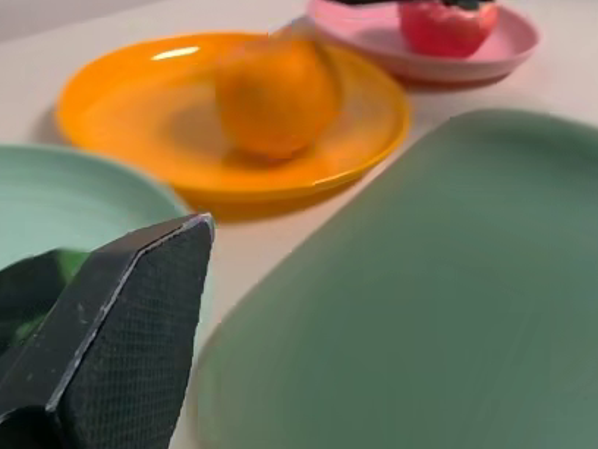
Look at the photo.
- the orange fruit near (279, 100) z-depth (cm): 28
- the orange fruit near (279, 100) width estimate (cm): 6
